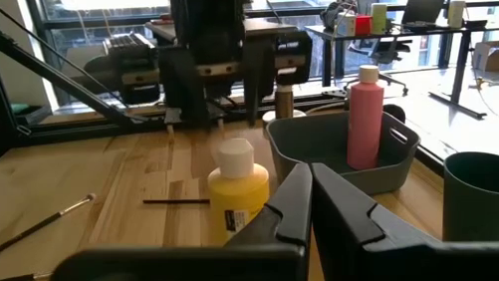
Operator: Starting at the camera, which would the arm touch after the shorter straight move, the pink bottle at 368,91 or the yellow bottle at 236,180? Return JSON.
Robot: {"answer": "the yellow bottle"}
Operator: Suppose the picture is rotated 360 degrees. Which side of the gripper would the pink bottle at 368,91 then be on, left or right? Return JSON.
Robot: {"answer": "right"}
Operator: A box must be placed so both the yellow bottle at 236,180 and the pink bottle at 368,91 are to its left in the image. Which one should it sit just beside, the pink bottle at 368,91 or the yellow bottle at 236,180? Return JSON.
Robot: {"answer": "the pink bottle"}
